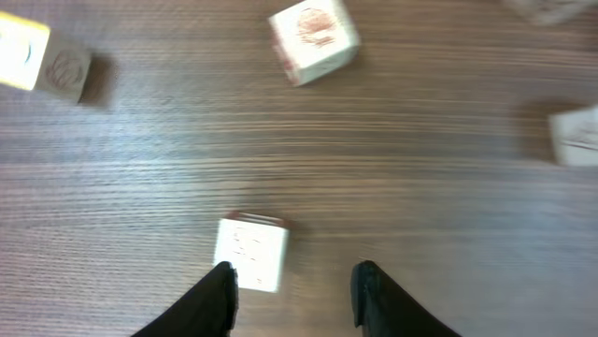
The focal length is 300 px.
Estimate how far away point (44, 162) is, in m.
0.169
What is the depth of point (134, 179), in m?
0.170
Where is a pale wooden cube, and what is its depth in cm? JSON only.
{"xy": [574, 125], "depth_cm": 16.6}
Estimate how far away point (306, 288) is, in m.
0.172
